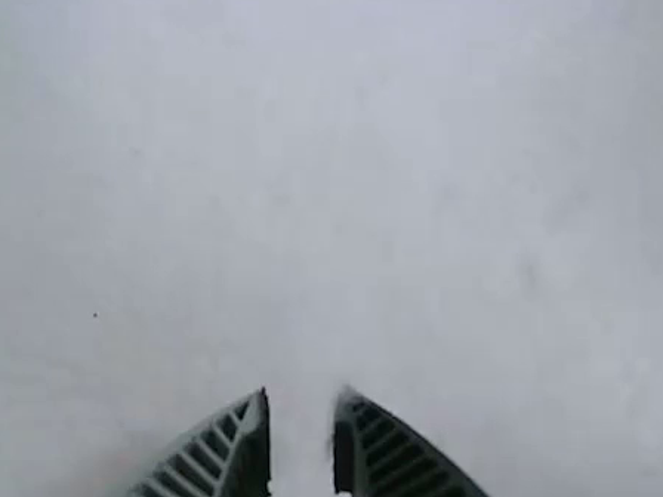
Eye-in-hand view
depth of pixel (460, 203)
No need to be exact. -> approximately 17cm
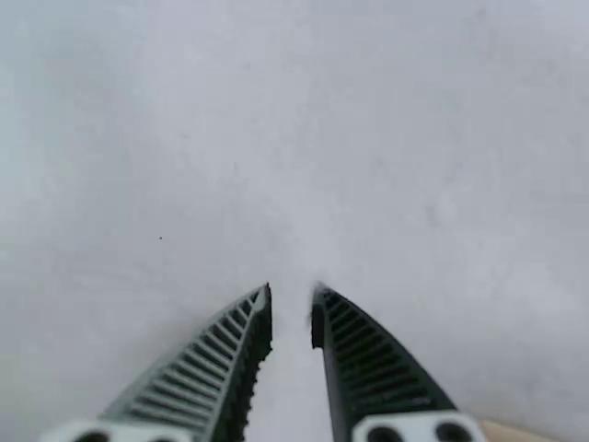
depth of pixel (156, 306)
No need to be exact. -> approximately 15cm
